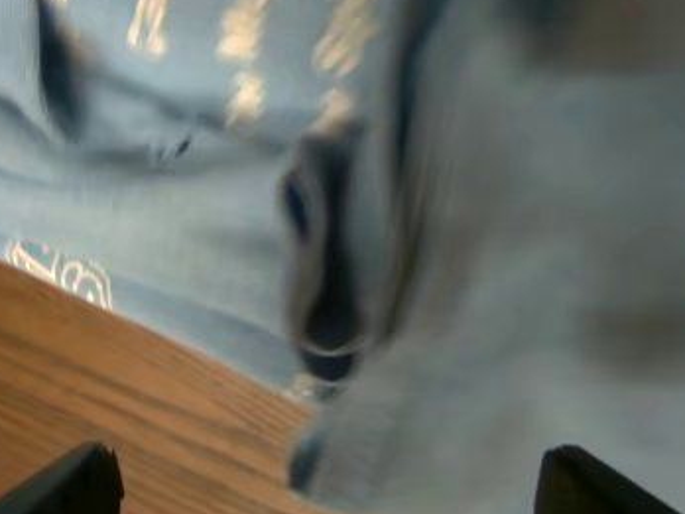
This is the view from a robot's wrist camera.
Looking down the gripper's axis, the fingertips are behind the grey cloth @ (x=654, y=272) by 4.0 cm.
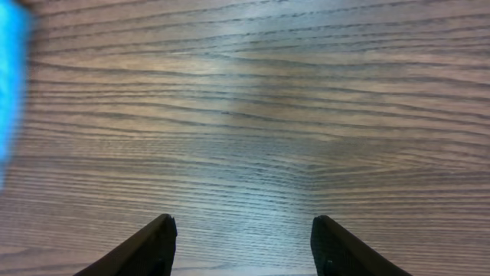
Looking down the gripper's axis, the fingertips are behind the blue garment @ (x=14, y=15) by 10.6 cm.
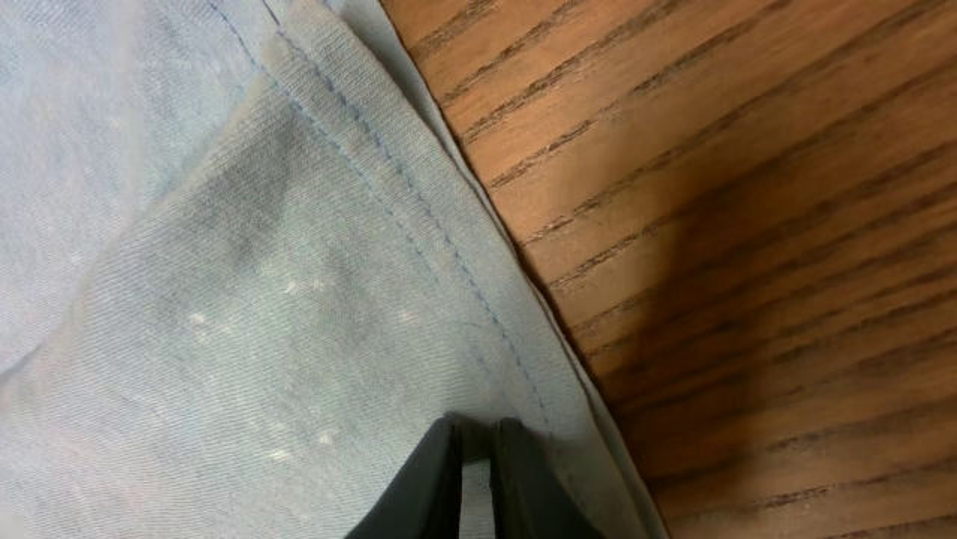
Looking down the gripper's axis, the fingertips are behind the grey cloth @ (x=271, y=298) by 2.0 cm.
